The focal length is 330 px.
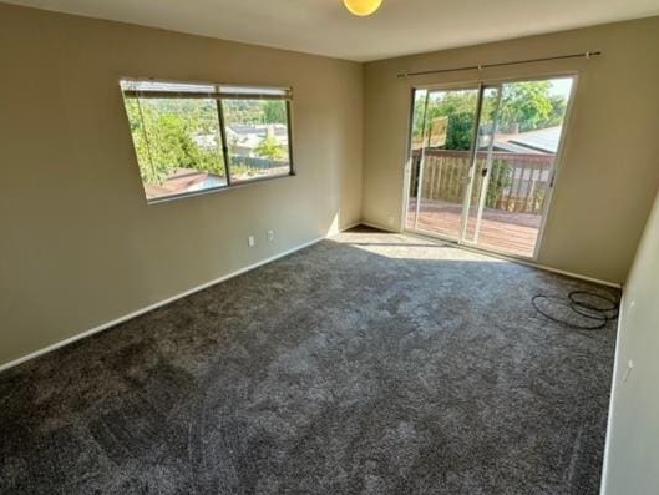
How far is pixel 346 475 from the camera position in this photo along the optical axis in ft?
5.13

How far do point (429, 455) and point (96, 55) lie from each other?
10.5 feet

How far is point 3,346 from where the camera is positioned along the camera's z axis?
7.33 feet

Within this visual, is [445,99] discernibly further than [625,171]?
Yes

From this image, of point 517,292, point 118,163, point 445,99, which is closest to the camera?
point 118,163

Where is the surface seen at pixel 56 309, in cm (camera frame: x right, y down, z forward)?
(-203, 46, 242)

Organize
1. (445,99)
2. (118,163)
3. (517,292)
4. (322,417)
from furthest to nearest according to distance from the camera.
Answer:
(445,99) > (517,292) > (118,163) > (322,417)

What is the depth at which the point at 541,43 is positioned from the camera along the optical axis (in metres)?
2.91

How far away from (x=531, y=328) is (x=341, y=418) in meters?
1.70

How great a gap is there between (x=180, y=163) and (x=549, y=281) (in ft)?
12.2

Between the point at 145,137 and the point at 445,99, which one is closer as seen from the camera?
the point at 145,137

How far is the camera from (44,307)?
2359 millimetres

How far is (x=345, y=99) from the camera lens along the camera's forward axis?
4183mm

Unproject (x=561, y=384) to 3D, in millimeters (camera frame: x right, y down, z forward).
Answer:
(1435, 847, 2054)

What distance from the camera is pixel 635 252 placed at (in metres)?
2.89

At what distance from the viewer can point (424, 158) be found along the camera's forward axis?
4.30 meters

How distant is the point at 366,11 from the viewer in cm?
179

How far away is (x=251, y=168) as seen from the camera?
3460mm

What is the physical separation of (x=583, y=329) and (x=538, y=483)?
1.50 metres

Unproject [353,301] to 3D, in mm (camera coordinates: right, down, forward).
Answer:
(213, 487, 3000)

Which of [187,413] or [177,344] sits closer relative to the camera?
[187,413]

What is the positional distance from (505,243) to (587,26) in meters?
2.22

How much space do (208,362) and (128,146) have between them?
68.6 inches
